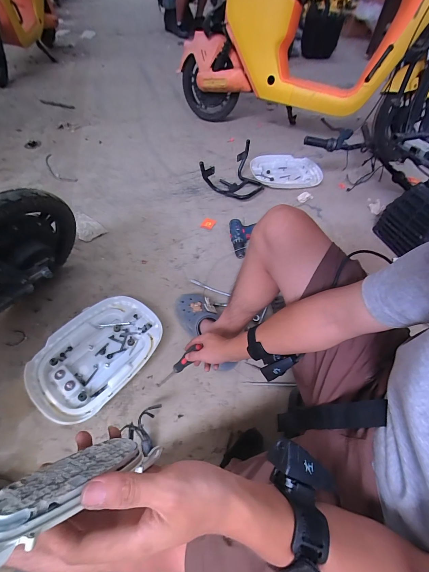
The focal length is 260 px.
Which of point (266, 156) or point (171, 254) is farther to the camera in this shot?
point (266, 156)

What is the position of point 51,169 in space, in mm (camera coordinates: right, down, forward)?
(-803, -576, 1295)

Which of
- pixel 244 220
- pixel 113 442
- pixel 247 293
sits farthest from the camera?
pixel 244 220

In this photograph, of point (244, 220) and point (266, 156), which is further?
point (266, 156)

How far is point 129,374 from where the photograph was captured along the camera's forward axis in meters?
0.686

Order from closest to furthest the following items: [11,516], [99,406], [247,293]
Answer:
[11,516] → [247,293] → [99,406]

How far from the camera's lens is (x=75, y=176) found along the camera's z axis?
1280 millimetres

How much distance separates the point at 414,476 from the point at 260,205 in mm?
1115

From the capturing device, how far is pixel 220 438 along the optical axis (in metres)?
0.625

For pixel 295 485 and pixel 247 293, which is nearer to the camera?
pixel 295 485

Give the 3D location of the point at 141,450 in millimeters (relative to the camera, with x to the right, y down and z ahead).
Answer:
(-168, 380, 591)

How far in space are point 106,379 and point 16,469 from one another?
255mm

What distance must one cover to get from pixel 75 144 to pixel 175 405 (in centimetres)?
150.9

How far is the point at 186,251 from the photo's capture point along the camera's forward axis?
101.4 centimetres

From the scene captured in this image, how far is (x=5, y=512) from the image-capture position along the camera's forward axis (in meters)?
0.150

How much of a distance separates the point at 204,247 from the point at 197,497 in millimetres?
898

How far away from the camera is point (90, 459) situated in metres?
0.209

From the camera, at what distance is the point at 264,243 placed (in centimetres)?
46.6

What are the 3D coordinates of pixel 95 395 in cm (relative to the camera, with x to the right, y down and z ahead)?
(-31.0, 28.6, 67.0)

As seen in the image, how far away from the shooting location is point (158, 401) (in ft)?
2.210

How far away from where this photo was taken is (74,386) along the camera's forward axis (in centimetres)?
66.6

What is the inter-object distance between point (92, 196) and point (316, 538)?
4.350ft

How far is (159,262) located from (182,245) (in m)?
0.121
